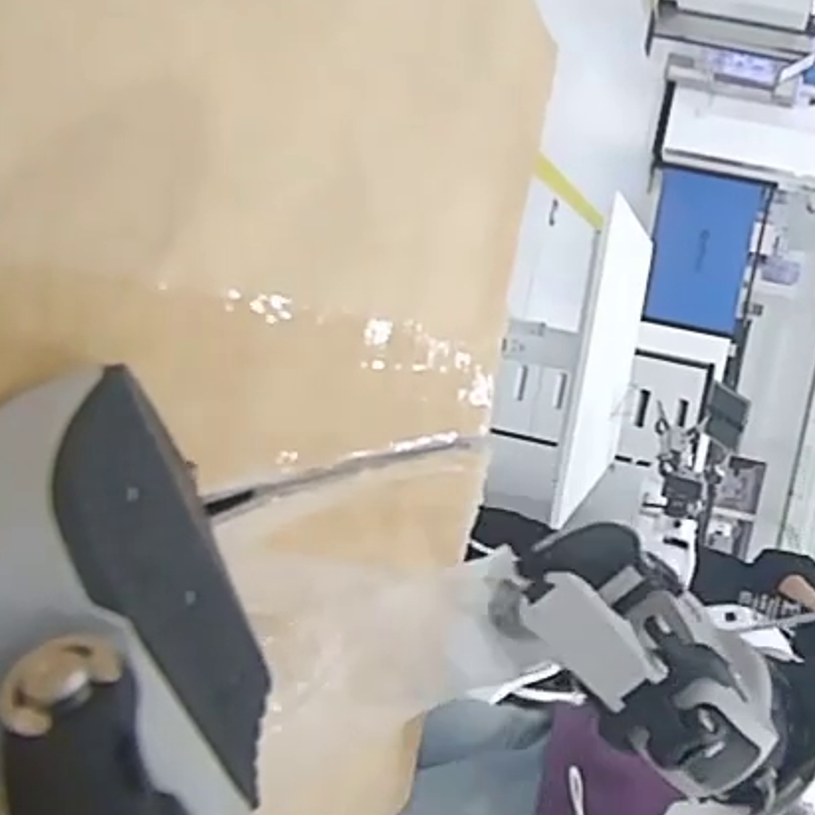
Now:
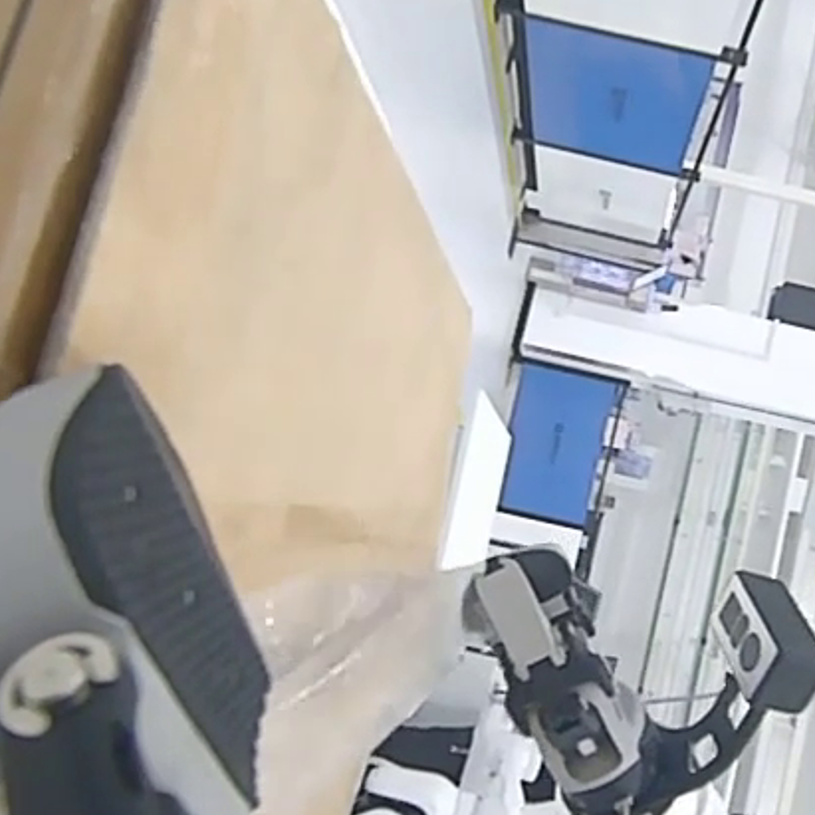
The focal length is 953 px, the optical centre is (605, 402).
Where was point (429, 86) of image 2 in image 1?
out of view
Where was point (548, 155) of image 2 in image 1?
out of view
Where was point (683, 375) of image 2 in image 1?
out of view
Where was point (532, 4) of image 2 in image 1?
out of view
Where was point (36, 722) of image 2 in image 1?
on the gripper
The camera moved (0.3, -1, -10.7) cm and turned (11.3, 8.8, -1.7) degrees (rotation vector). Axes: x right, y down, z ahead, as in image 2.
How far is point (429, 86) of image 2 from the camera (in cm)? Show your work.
Match in image 1: out of view, so can't triangulate
Estimated depth ≈ 351.2 cm
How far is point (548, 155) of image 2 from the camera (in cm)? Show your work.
Match in image 1: out of view, so can't triangulate
Estimated depth ≈ 593.2 cm
